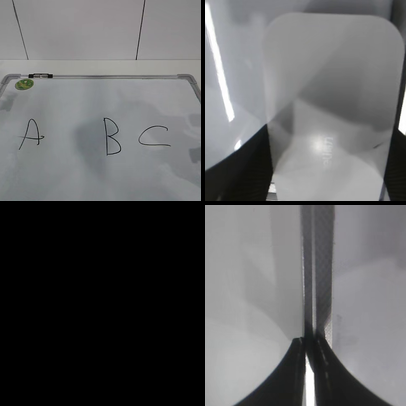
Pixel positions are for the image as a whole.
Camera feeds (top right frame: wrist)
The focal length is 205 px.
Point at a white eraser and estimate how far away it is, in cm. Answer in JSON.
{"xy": [332, 75], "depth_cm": 9.4}
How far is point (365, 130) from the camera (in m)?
0.102
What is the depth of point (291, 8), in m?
0.111
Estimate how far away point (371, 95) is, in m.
0.096
